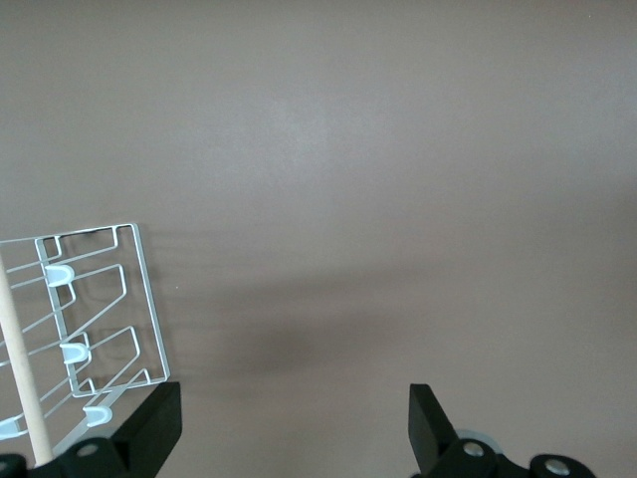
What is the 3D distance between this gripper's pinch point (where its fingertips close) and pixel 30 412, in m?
0.358

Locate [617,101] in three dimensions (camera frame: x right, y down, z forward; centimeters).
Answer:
(41.1, -19.7, 53.1)

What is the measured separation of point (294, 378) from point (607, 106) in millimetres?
585

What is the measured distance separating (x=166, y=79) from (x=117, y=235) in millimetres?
218

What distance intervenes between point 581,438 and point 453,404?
0.216 m

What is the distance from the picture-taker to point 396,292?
1.809 ft

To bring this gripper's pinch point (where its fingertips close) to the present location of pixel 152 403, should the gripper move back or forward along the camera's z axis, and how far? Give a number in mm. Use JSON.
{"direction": "back", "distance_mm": 36}

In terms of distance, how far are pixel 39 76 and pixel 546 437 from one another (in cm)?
88.5

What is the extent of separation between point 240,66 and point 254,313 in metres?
0.333

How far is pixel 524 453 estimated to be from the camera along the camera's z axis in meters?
0.594

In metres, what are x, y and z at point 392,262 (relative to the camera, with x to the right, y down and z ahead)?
(0.100, 0.027, 0.546)

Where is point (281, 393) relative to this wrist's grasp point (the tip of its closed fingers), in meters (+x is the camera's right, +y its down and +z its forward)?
(-0.049, 0.158, 0.399)

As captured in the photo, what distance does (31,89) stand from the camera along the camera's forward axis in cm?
49.3

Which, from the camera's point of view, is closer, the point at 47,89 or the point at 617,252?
the point at 47,89

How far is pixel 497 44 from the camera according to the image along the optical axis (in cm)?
51.3

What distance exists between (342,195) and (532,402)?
43.0 cm

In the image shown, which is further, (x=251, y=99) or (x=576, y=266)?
(x=576, y=266)

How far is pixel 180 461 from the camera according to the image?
569 millimetres

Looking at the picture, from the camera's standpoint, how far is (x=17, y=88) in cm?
49.2

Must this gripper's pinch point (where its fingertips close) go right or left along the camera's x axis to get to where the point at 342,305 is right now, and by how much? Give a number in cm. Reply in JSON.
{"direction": "right", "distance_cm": 4.1}

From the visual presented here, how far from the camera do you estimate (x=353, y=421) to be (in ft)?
1.882

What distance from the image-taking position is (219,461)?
0.572 metres

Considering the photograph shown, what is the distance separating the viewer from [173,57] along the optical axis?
0.496 m

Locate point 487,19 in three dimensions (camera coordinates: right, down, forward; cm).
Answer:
(22.0, -29.8, 50.8)
